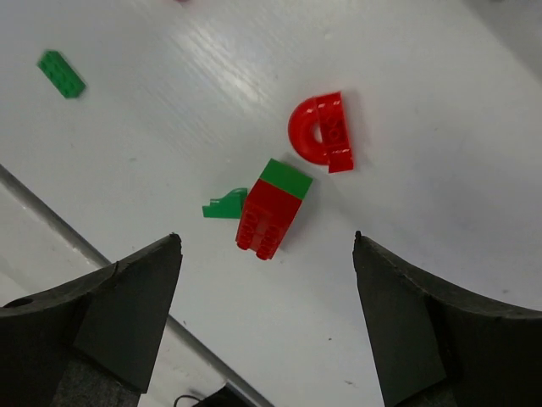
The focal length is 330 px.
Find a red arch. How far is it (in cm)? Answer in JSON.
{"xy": [320, 131], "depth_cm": 21.7}
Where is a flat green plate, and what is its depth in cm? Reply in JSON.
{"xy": [61, 74], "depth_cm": 24.4}
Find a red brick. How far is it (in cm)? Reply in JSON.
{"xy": [269, 213], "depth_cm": 20.3}
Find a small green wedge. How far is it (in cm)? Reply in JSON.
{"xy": [224, 206], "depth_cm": 24.7}
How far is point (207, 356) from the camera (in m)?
0.34
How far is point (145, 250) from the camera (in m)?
0.12
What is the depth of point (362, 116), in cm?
21.1
